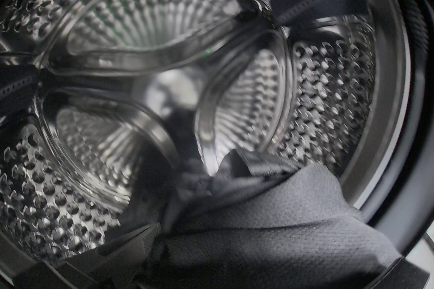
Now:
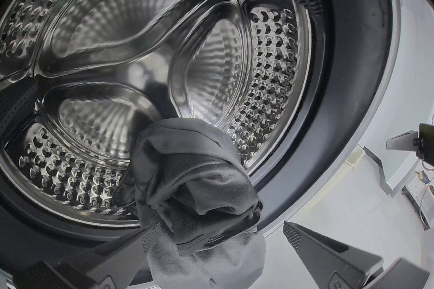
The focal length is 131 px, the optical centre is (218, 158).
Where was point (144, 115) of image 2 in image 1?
[156, 149]
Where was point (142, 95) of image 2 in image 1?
[159, 123]
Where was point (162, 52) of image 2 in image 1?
[192, 76]
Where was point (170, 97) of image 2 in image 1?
[194, 131]
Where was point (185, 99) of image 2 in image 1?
[212, 137]
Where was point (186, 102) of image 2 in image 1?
[213, 140]
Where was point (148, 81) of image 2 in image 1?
[169, 107]
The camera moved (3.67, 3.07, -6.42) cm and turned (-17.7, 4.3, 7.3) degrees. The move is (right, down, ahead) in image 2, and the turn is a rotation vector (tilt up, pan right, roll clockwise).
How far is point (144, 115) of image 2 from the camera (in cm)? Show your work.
Match in image 1: (156, 149)
Lens distortion: too large to triangulate
Estimated depth ≈ 24.3 cm
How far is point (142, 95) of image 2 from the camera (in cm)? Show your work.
Match in image 1: (159, 123)
Lens distortion: too large to triangulate
Estimated depth ≈ 22.3 cm
